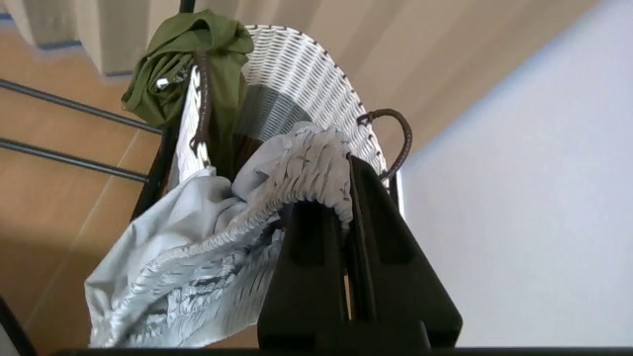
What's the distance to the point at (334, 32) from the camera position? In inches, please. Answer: 32.0 in.
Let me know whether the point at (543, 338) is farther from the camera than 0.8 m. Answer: No.
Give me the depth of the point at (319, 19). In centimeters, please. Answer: 79.1 cm.
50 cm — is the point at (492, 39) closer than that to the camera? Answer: No.
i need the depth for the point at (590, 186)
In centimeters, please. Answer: 56.0 cm.
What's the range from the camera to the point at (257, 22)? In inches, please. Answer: 31.3 in.
